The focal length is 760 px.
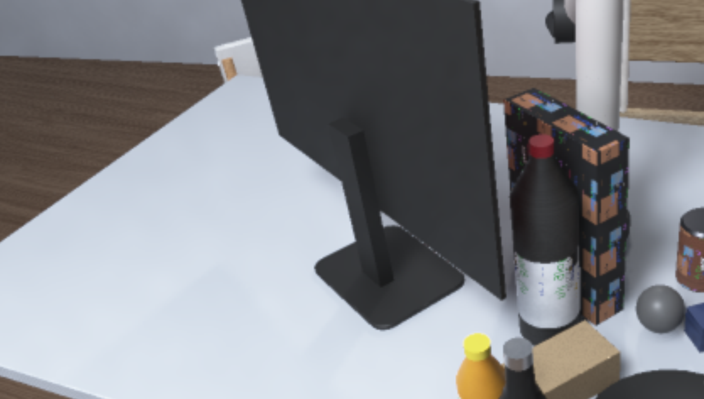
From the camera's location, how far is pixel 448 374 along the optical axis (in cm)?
103.6

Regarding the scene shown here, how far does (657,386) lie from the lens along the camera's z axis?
92.4 cm

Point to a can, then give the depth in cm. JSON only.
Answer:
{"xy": [703, 249], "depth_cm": 101.7}

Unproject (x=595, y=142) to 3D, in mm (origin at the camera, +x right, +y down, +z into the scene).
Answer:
(298, -72, 915)

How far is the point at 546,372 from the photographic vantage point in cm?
92.5

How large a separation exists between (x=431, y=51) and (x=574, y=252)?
33.0 cm

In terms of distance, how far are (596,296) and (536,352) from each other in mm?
137

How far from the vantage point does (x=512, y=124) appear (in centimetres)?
105.3

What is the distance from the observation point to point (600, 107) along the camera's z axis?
1056 mm

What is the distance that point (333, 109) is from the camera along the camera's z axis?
1132 mm

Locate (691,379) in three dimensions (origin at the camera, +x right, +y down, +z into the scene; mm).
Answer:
(433, 231, 916)

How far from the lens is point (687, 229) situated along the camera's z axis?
1024 millimetres

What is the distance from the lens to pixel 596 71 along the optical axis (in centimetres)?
102.2

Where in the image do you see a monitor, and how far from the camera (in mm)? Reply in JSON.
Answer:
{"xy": [384, 112], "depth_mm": 992}
